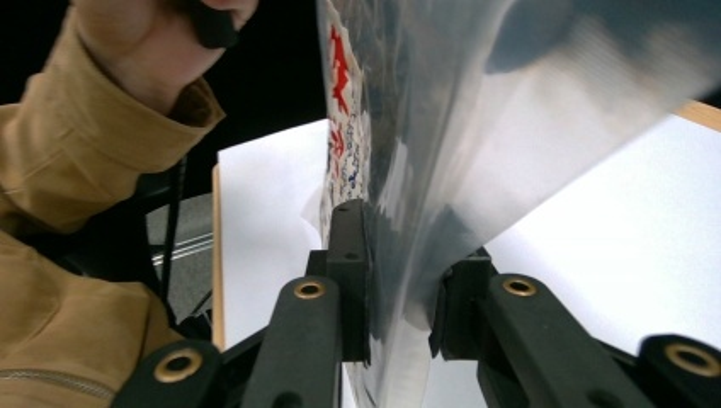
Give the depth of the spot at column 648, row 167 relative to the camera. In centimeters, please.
35.0 cm.

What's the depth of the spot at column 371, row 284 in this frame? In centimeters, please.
8.3 cm.

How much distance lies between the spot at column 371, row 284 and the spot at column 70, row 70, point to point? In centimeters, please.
27.0 cm.

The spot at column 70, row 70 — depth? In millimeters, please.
240 mm.

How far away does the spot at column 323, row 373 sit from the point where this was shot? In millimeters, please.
52 mm.

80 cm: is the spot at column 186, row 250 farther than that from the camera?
Yes.

